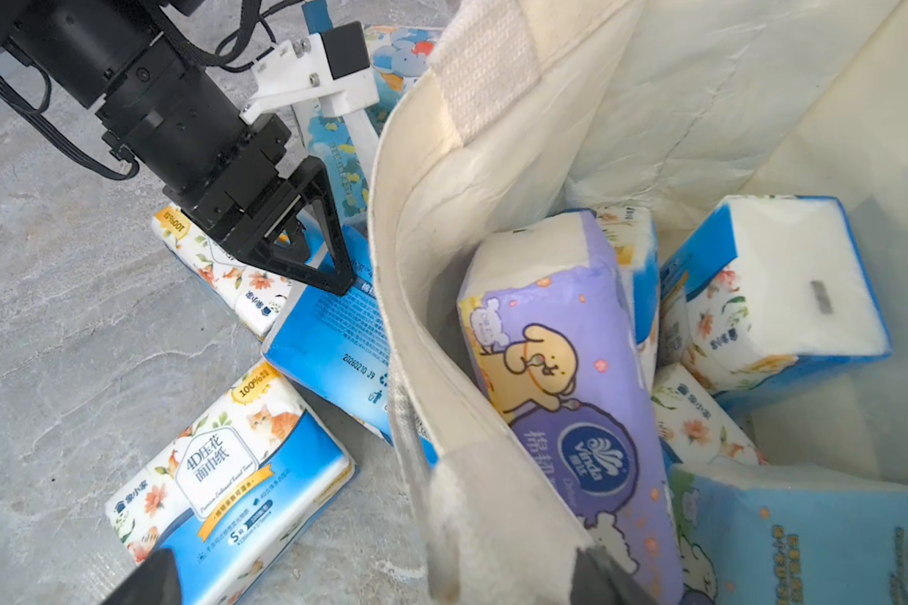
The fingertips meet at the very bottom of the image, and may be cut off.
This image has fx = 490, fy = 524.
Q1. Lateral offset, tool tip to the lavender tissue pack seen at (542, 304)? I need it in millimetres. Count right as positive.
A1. 54

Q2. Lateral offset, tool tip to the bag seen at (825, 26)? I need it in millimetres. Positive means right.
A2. 201

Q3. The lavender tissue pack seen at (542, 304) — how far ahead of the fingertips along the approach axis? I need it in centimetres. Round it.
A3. 9

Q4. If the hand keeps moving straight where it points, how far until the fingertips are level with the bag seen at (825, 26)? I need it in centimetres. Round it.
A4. 19

